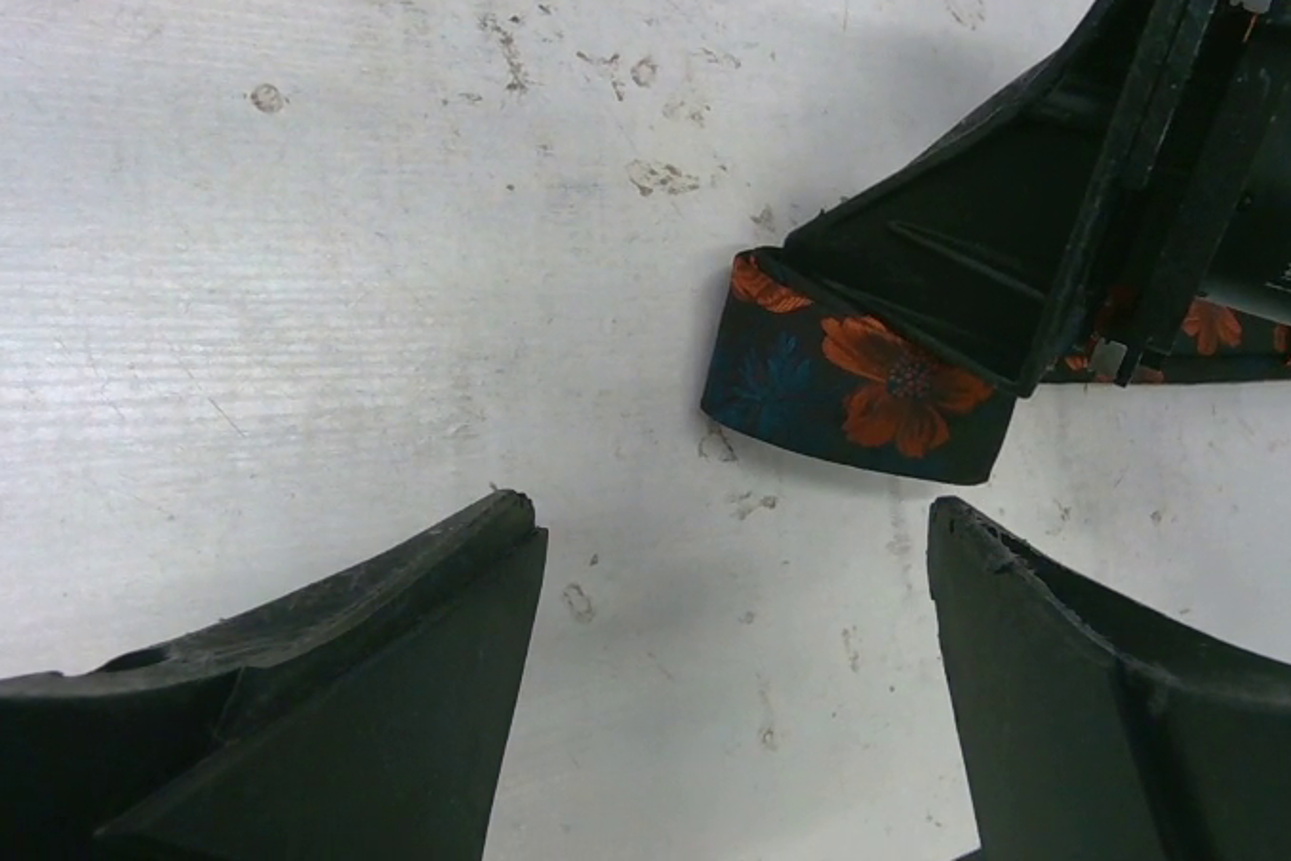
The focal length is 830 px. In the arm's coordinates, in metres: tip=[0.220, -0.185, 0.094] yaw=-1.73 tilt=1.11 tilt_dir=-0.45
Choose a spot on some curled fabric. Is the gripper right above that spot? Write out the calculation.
Curled fabric: pixel (825, 385)
Where the gripper would land: (580, 517)
Offset right in the picture ≈ 0.053 m
Offset up in the picture ≈ 0.035 m
Picture right, in the arm's axes = (cos(yaw), sin(yaw)) = (cos(-1.73), sin(-1.73)) = (-0.159, -0.987)
Picture up, in the arm's axes = (-sin(yaw), cos(yaw)) = (0.987, -0.159)
Move = offset right · picture right + offset up · picture up = 0.053 · (-0.159, -0.987) + 0.035 · (0.987, -0.159) = (0.026, -0.058) m
Target = tip + move = (0.220, -0.185) + (0.026, -0.058) = (0.246, -0.243) m
Length of the move = √(0.026² + (-0.058)²) = 0.064 m
Lined up (within 0.02 m)? 0.064 ≥ 0.02, so no
